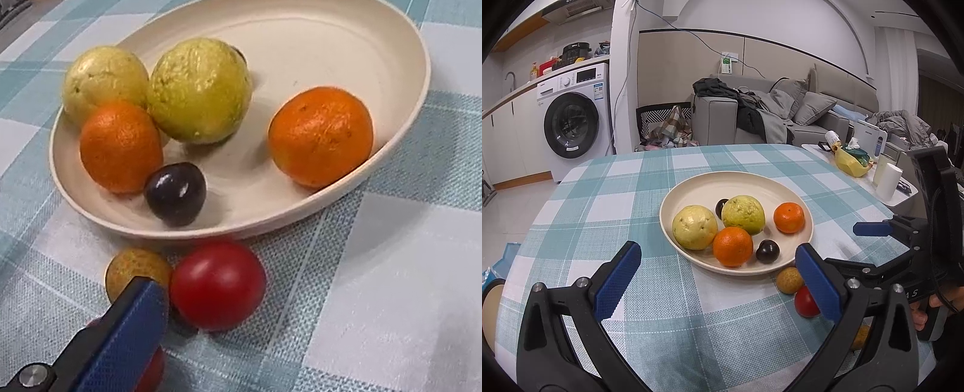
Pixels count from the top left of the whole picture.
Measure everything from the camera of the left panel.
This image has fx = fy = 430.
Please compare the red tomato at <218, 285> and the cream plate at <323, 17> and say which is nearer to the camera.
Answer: red tomato
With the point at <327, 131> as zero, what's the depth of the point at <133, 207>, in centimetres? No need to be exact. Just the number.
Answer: 4
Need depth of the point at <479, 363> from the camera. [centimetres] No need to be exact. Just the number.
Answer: 12
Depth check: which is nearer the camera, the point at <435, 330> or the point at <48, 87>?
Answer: point at <435, 330>
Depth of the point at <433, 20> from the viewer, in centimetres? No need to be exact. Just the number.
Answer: 25
